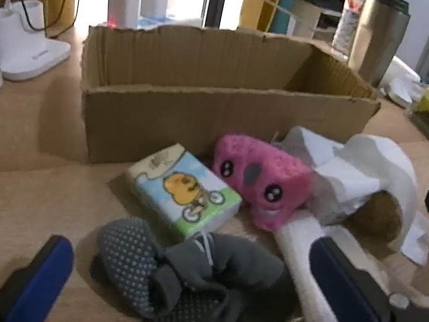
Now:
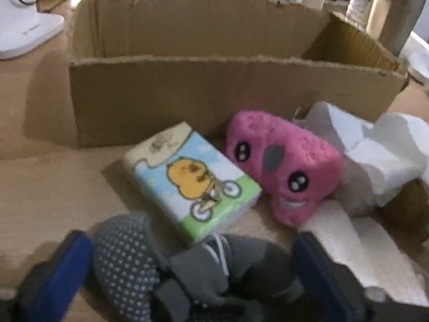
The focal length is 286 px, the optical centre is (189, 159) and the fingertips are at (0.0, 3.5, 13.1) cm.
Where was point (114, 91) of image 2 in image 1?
[121, 116]
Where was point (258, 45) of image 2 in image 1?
[243, 76]
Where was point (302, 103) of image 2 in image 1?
[280, 127]
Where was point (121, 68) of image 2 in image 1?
[128, 97]
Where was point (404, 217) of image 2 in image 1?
[372, 225]
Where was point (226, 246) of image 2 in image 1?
[211, 242]
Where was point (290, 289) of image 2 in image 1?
[264, 280]
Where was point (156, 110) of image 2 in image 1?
[155, 132]
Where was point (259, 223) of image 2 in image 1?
[241, 228]
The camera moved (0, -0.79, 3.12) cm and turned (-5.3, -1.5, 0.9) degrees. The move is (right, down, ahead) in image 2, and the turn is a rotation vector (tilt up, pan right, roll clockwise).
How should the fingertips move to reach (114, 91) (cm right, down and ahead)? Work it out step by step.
In image 1: (121, 116)
Lens distortion: small
Without the rotation = (121, 116) rotated by (5.3, 1.5, -0.9) degrees = (127, 90)
Disparity in x = 127 - 114 = 13 px
Pixels from centre = 127 - 189 = -62 px
Depth = (focal length × move right - pixels from centre × move ahead) / disparity = (286 × 0 - (-62) × 3.12) / 13 = (0 - (-193.44)) / 13 = 193.44 / 13 = 14.9 cm
Right of the camera ≈ -4.0 cm
Down from the camera ≈ -3.7 cm
Offset = (right, down, depth) - fingertips = (-4.0, -3.7, 14.9) - (0.0, 3.5, 13.1) = (-4.0, -7.2, 1.8) cm
Between the fingers? no
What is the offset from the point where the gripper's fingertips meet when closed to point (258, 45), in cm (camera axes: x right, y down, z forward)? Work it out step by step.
In image 1: (243, 76)
Lens distortion: too large to triangulate
Estimated depth ≈ 26.9 cm
Right of the camera ≈ 7.1 cm
Down from the camera ≈ -11.6 cm
Offset = (right, down, depth) - fingertips = (7.1, -11.6, 26.9) - (0.0, 3.5, 13.1) = (7.1, -15.1, 13.8) cm
Between the fingers? no
